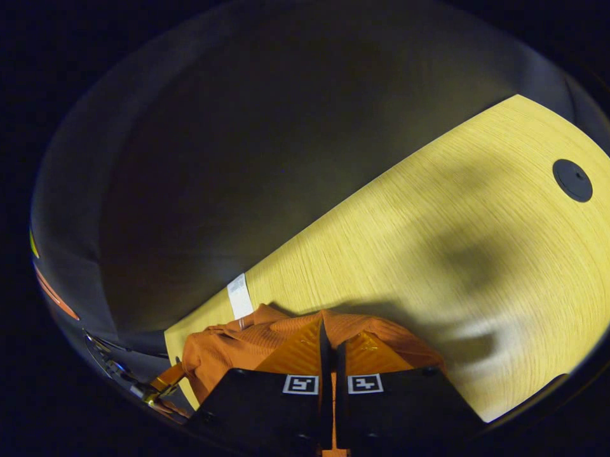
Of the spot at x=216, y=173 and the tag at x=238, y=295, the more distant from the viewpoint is the tag at x=238, y=295.
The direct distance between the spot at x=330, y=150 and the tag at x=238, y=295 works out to twenty-six centimetres.
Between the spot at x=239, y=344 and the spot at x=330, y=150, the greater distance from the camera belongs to the spot at x=239, y=344.
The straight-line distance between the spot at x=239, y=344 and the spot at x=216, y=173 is twenty-one centimetres.
